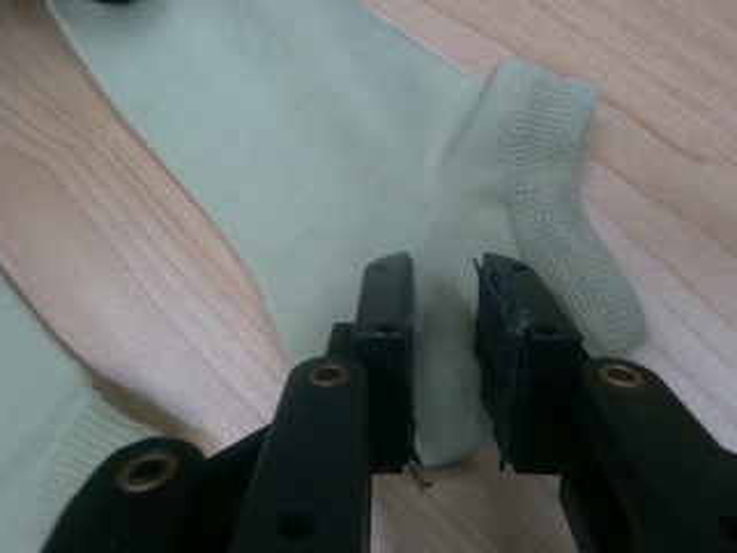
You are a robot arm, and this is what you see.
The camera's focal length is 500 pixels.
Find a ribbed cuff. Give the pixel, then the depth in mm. (x=553, y=194), 99 millimeters
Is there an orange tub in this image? no
